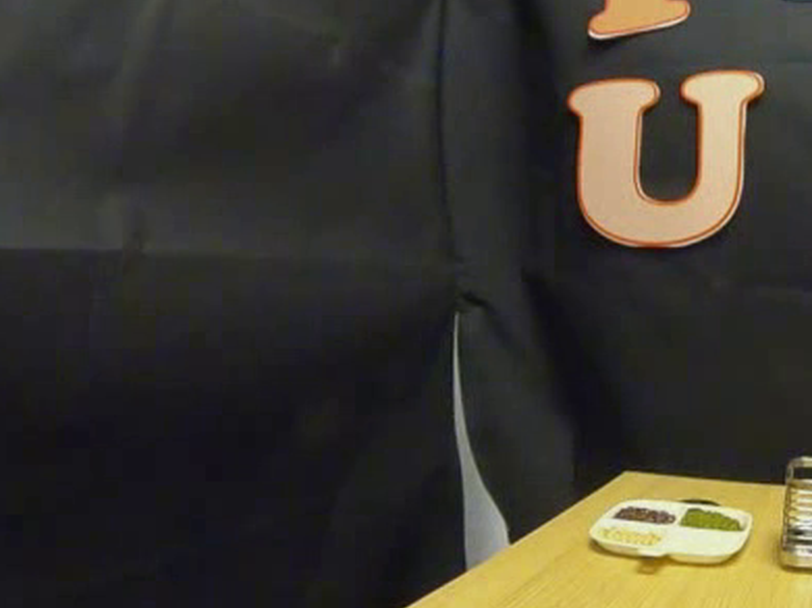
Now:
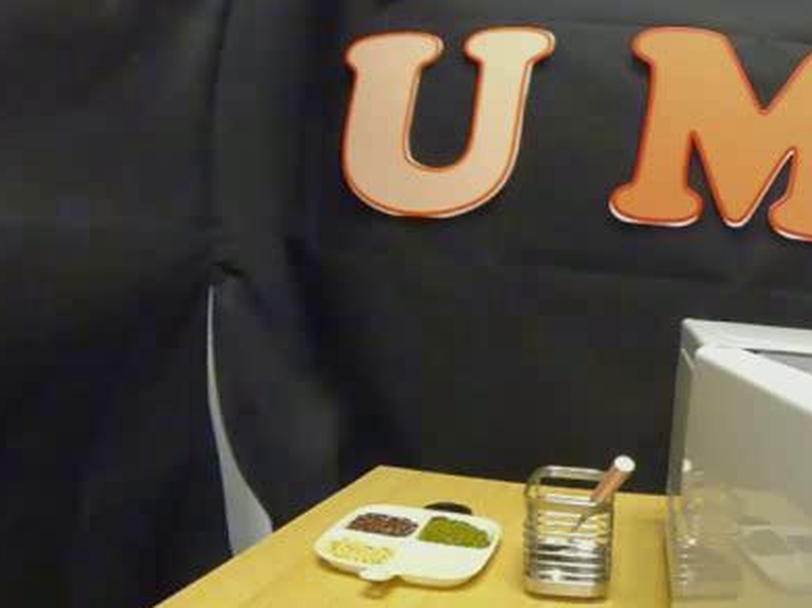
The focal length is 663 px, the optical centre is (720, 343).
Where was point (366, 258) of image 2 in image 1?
[603, 286]
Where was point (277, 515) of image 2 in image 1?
[518, 524]
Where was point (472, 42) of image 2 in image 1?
[687, 86]
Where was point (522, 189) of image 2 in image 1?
[749, 218]
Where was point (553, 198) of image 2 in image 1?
[778, 225]
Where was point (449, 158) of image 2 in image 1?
[680, 193]
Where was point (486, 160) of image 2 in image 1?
[715, 193]
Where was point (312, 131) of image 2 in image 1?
[540, 172]
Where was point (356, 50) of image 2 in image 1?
[577, 97]
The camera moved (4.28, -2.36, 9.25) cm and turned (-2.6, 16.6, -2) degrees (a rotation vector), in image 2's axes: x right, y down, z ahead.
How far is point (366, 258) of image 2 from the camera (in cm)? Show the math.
Match in image 1: (603, 286)
Lens distortion: too large to triangulate
Depth by eye: about 85.9 cm
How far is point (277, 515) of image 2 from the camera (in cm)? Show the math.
Match in image 1: (518, 524)
Lens distortion: too large to triangulate
Depth by eye: about 89.1 cm
